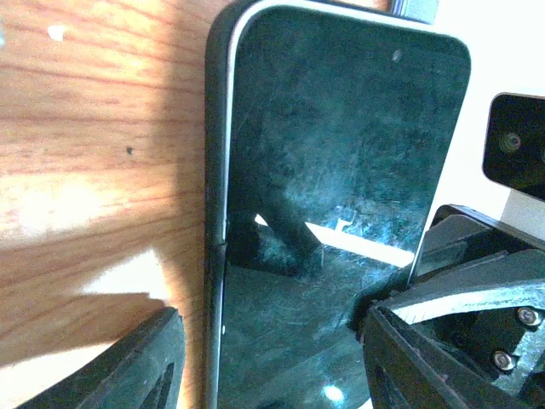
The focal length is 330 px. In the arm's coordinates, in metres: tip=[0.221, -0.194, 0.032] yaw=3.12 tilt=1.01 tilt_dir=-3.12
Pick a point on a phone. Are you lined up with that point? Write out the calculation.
Phone: at (334, 100)
Where the gripper would land if lowered straight down: (256, 319)
Error right in the picture ≈ 0.018 m
Error up in the picture ≈ 0.061 m
Picture right, in the arm's axes = (cos(yaw), sin(yaw)) = (cos(3.12), sin(3.12)) = (-1.000, 0.022)
Picture up, in the arm's axes = (-sin(yaw), cos(yaw)) = (-0.022, -1.000)
Move = error right × picture right + error up × picture up = 0.018 × (-1.000, 0.022) + 0.061 × (-0.022, -1.000) = (-0.019, -0.061) m
Goal = tip + move = (0.221, -0.194) + (-0.019, -0.061) = (0.202, -0.255) m
Length of the move = √((-0.019)² + (-0.061)²) = 0.064 m
Lined up (within 0.02 m)? 0.064 ≥ 0.02, so no
